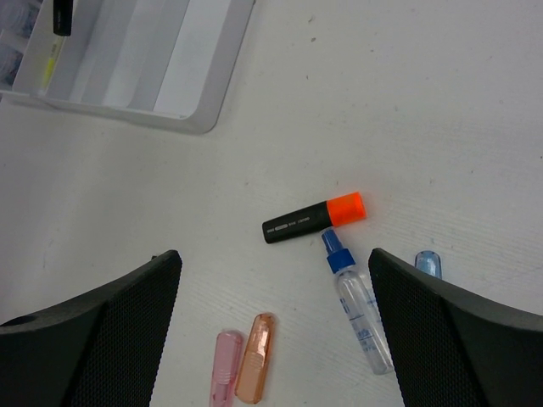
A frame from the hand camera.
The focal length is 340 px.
(1) Say which is nearer to the lens: point [471, 381] or the orange-capped highlighter seen at [314, 220]. Format: JSON
Solution: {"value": "point [471, 381]"}
(2) Which is farther away in this picture, the glue bottle seen at [361, 315] or point [102, 229]? Format: JSON
Solution: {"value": "point [102, 229]"}
(3) Order point [228, 360] and point [145, 188] by distance to the camera: which is closest? Format: JSON
Solution: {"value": "point [228, 360]"}
(4) Please report the distance between the lens and point [413, 359]. In centimeters, please. Format: JSON
Solution: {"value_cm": 10.2}
(5) please estimate depth for point [161, 55]
In centimeters, please. Format: JSON
Solution: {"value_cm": 44.2}
(6) Give the depth of point [187, 221] relative to the camera. In centimeters, please. Format: JSON
Solution: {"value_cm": 39.8}
